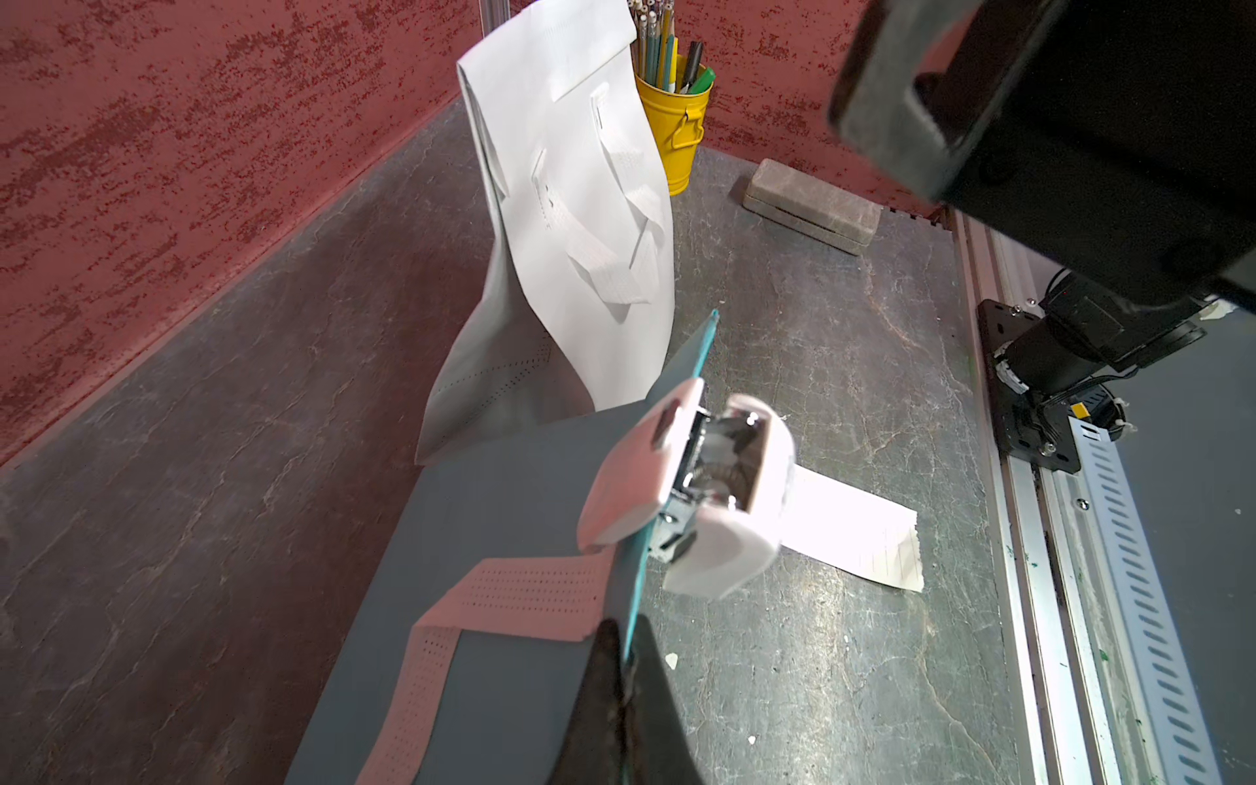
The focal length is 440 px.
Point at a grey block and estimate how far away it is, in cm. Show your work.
Location: (844, 214)
Endpoints: (753, 176), (876, 228)
Span in pixels = sqrt((876 - 753)**2 + (228 - 176)**2) = 134 px
Physical span ~ 16.0 cm
Distance from the camera = focal length * physical span / span in pixels = 440 * 16.0 / 134 = 52.5 cm
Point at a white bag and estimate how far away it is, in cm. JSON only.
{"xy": [582, 282], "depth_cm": 23.3}
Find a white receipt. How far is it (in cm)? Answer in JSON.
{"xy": [848, 527], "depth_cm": 36.2}
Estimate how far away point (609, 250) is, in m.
0.26
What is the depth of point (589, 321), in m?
0.23
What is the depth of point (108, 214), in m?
0.33
